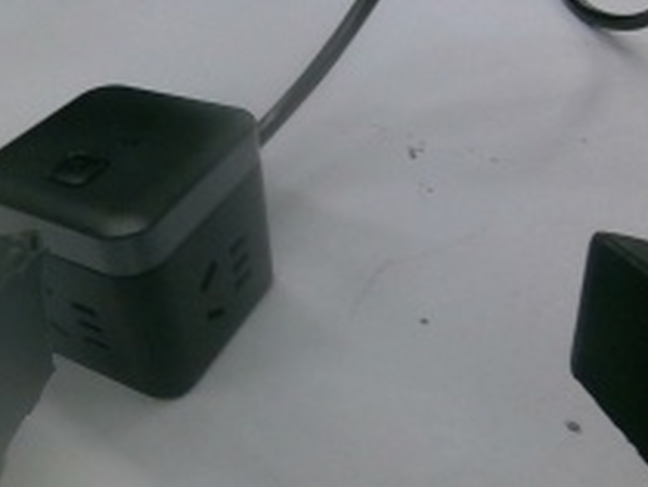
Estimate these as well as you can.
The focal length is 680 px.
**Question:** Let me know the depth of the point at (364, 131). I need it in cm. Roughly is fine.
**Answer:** ~28 centimetres.

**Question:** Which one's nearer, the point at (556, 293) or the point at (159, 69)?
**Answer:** The point at (556, 293).

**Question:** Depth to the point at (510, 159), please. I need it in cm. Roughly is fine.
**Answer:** ~26 centimetres.

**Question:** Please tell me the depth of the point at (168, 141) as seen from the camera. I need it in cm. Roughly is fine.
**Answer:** ~16 centimetres.

